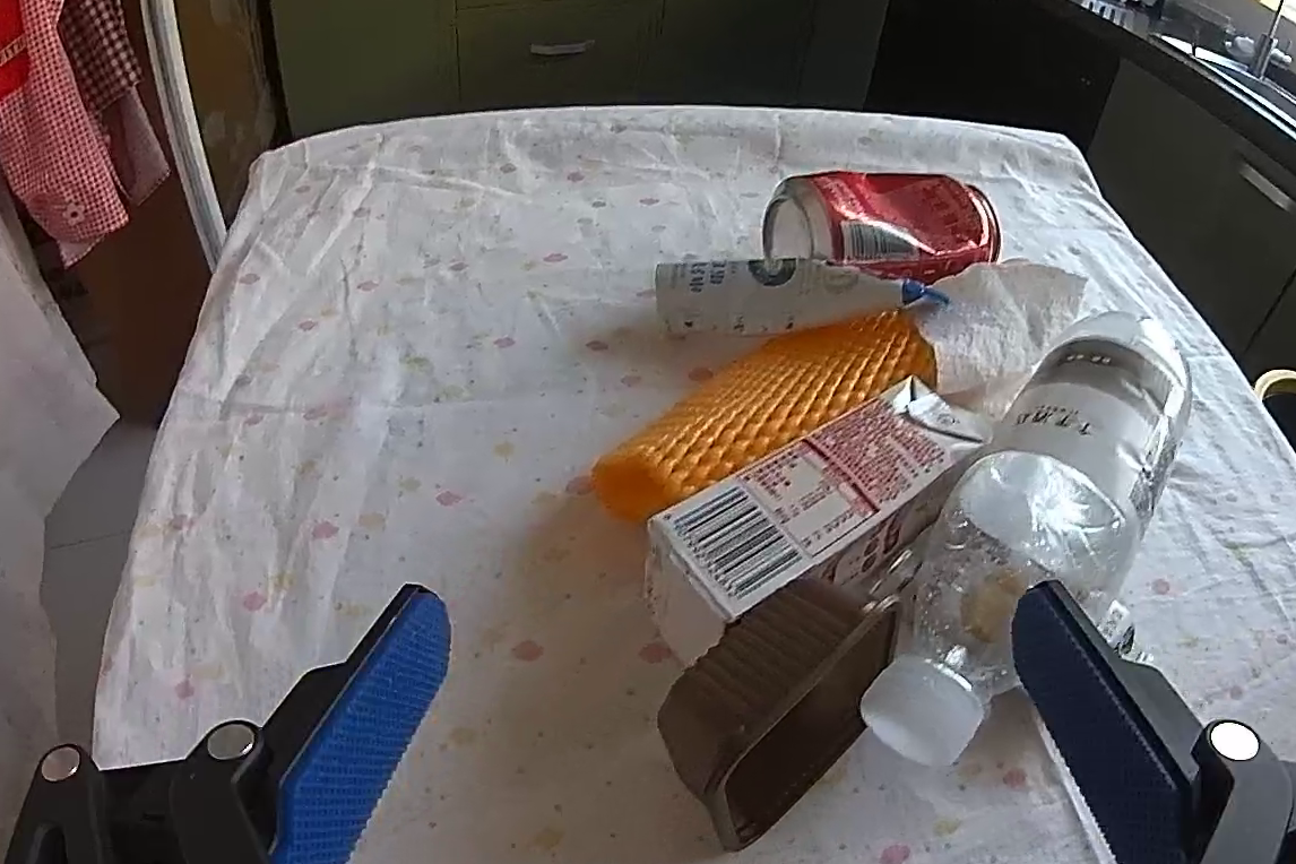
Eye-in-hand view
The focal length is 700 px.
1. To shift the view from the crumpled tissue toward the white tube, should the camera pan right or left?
left
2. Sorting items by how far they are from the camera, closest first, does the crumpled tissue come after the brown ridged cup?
yes
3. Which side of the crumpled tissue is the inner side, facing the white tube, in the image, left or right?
left
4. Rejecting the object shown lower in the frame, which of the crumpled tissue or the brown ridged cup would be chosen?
the crumpled tissue
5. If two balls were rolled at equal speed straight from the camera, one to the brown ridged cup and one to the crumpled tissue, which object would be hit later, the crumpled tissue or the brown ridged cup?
the crumpled tissue
